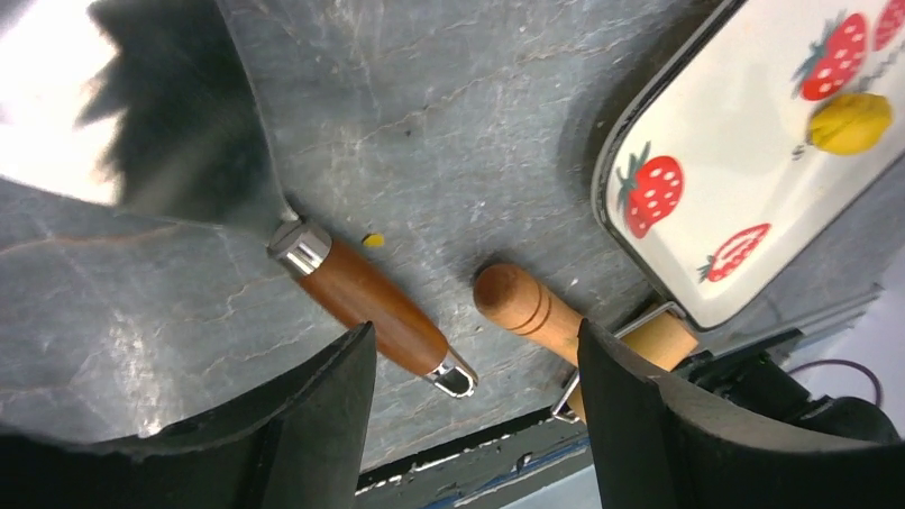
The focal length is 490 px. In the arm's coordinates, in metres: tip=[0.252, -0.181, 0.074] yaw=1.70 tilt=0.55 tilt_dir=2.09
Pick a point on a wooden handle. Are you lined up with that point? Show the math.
Wooden handle: at (348, 285)
Where the gripper would land: (395, 225)
Offset right in the image ~ -0.026 m
Offset up in the image ~ -0.005 m
Image right, in the arm's axes = (cos(yaw), sin(yaw)) = (cos(1.70), sin(1.70)) = (-0.129, 0.992)
Image up, in the arm's axes = (-sin(yaw), cos(yaw)) = (-0.992, -0.129)
Move = offset right * image right + offset up * image up = -0.026 * (-0.129, 0.992) + (-0.005) * (-0.992, -0.129) = (0.008, -0.025) m
Target = tip + move = (0.252, -0.181) + (0.008, -0.025) = (0.260, -0.206) m
Length of the move = sqrt(0.008**2 + (-0.025)**2) = 0.026 m
Lined up (within 0.02 m)? 0.026 >= 0.02, so no
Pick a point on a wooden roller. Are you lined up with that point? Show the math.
Wooden roller: at (520, 306)
Where the gripper would land: (395, 225)
Offset right in the image ~ 0.046 m
Offset up in the image ~ -0.043 m
Image right, in the arm's axes = (cos(yaw), sin(yaw)) = (cos(1.70), sin(1.70)) = (-0.129, 0.992)
Image up, in the arm's axes = (-sin(yaw), cos(yaw)) = (-0.992, -0.129)
Move = offset right * image right + offset up * image up = 0.046 * (-0.129, 0.992) + (-0.043) * (-0.992, -0.129) = (0.037, 0.051) m
Target = tip + move = (0.252, -0.181) + (0.037, 0.051) = (0.289, -0.130) m
Length of the move = sqrt(0.037**2 + 0.051**2) = 0.063 m
Lined up (within 0.02 m)? 0.063 >= 0.02, so no
